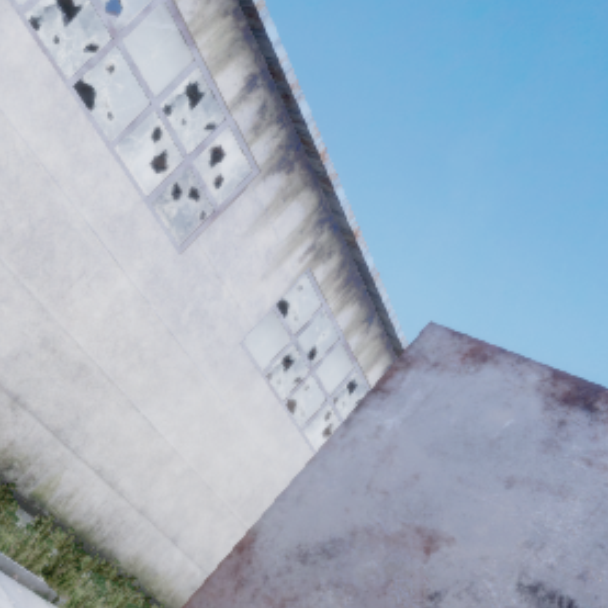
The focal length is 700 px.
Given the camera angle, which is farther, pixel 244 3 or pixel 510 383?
pixel 244 3

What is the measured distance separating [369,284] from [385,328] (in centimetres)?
158

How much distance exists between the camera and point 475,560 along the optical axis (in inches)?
50.1

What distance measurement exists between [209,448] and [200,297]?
130 inches

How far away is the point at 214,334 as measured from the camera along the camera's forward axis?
508 inches

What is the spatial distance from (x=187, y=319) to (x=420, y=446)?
11.1 meters

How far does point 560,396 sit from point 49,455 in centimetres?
1099

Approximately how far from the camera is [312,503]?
1.45 meters

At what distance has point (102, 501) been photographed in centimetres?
1217

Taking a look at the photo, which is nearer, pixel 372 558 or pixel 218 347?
pixel 372 558

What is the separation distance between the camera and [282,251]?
13.5 metres

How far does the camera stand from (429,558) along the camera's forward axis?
4.27 ft

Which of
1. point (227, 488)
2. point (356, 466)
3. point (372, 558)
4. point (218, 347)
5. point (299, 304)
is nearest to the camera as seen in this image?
point (372, 558)

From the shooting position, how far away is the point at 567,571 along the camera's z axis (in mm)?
1217

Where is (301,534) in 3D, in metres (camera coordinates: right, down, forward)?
(-0.01, 0.47, 1.41)

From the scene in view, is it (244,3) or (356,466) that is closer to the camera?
(356,466)

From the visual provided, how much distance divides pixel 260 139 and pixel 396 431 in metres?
11.3

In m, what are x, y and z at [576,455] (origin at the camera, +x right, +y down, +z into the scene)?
(0.47, 0.28, 1.35)

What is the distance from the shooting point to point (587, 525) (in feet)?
4.13

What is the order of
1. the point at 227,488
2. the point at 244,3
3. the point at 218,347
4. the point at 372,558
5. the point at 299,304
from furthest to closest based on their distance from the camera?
the point at 299,304, the point at 227,488, the point at 218,347, the point at 244,3, the point at 372,558

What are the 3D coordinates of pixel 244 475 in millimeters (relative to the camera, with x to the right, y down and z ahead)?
(-1322, 3695, 14769)

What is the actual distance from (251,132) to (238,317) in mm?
3317

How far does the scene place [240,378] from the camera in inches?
542
